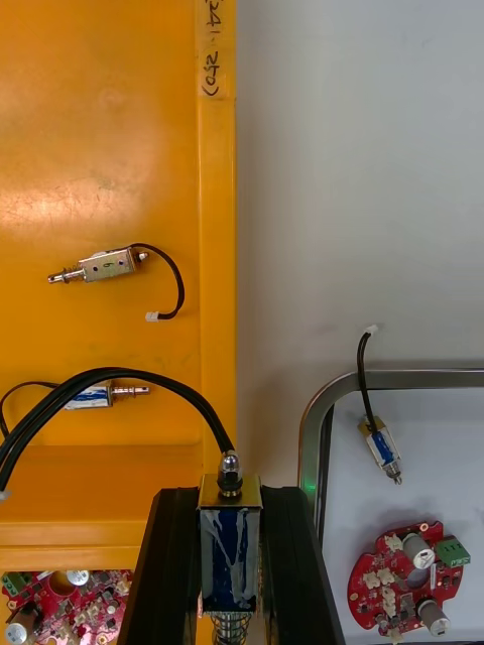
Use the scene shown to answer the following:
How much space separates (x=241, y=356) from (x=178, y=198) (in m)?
0.105

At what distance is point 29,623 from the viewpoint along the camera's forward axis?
26.9cm

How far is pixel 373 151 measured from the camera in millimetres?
231

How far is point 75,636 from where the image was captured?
0.275 meters

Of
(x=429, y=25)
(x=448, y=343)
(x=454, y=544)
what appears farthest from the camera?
(x=454, y=544)

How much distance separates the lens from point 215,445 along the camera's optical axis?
192mm

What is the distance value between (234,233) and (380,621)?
29.8 cm

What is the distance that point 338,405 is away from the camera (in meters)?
0.260

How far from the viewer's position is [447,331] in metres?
0.254

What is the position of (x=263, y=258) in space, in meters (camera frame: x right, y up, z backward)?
(0.019, 0.033, -0.243)

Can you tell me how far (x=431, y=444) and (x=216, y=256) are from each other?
0.206m

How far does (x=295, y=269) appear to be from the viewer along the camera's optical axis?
244 millimetres

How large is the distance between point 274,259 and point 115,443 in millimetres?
159

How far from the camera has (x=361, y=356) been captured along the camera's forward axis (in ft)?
0.771

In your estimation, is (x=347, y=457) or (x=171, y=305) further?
(x=347, y=457)

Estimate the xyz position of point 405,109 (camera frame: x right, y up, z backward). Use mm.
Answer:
(100, 118, -227)

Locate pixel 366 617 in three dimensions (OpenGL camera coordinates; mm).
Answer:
(96, -218, -280)

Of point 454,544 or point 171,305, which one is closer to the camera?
point 171,305

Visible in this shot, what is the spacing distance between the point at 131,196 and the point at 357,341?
16.6cm

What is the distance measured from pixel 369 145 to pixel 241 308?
12.2 centimetres

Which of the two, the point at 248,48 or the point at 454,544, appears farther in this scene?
the point at 454,544

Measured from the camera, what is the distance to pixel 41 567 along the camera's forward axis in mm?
207

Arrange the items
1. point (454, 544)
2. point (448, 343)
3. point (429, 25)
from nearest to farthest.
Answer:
point (429, 25), point (448, 343), point (454, 544)
